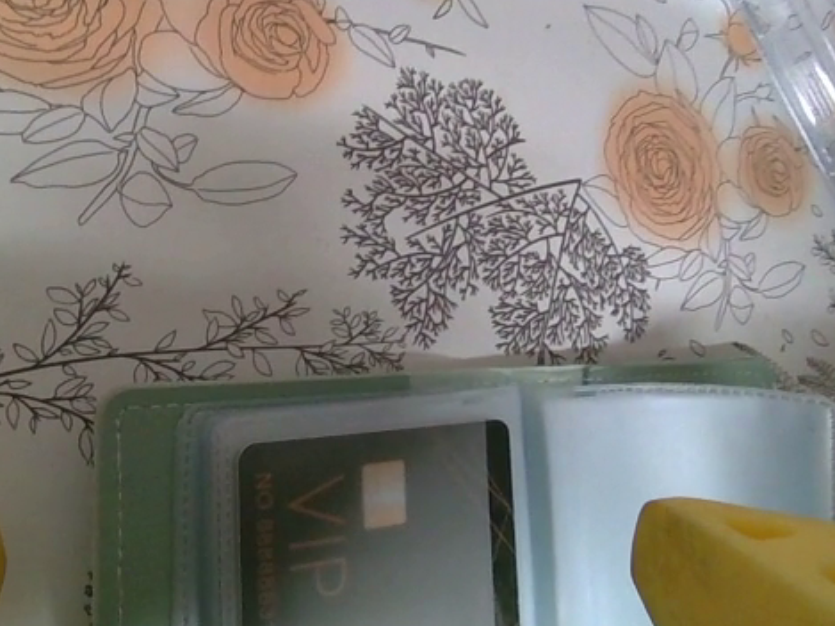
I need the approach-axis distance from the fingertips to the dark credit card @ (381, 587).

1.3 cm

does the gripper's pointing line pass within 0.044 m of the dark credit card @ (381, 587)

yes

